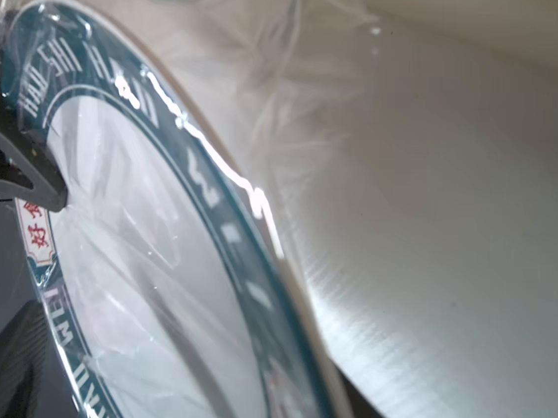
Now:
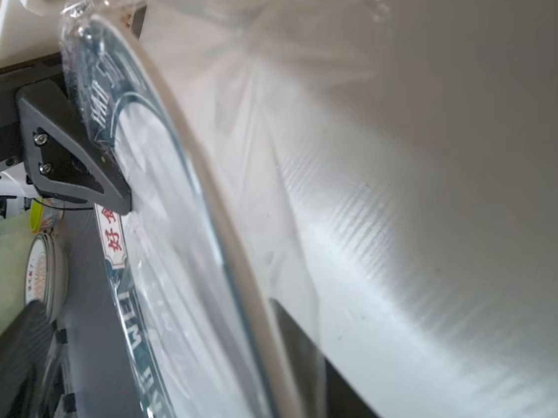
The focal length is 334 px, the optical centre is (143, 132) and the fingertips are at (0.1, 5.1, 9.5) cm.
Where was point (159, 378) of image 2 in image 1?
[97, 375]
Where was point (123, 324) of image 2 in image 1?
[50, 322]
